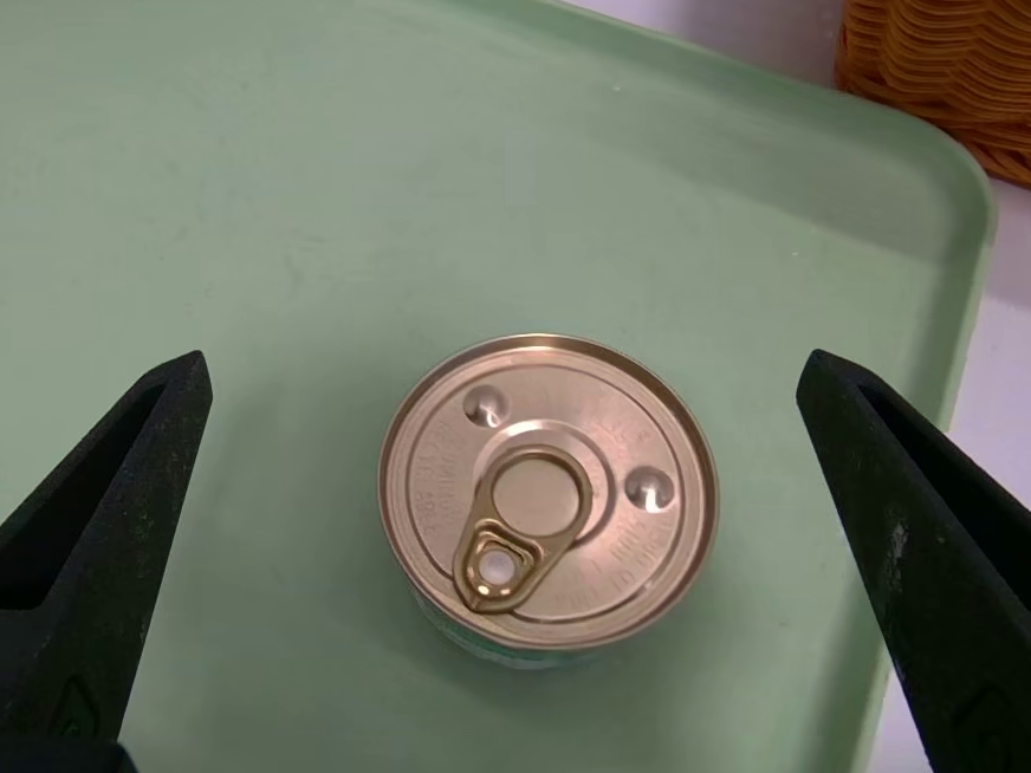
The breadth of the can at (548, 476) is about 6.5cm.
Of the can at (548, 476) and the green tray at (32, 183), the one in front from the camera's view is the can.
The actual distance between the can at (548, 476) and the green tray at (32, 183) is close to 18.6cm.
